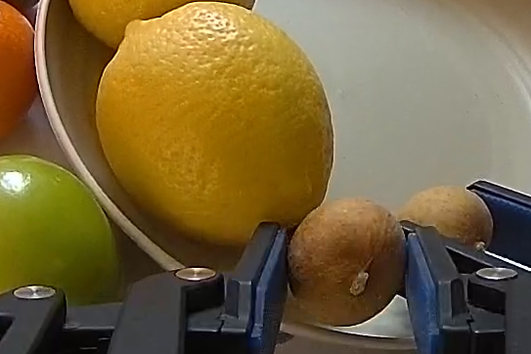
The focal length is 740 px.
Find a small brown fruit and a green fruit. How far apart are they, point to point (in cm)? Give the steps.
Small brown fruit: at (345, 262), depth ≈ 13.5 cm
Green fruit: at (16, 236), depth ≈ 13.3 cm
Difference across the image ≈ 6.6 cm
Depth difference = 13.5 - 13.3 = 0.2 cm
Distance = √(difference across the image² + depth difference²) = √(6.6² + 0.2²) = 6.6 cm
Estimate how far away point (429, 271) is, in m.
0.12
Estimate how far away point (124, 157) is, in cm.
16.2
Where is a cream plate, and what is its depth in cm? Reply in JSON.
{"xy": [456, 45], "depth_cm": 28.0}
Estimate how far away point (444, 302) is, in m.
0.11
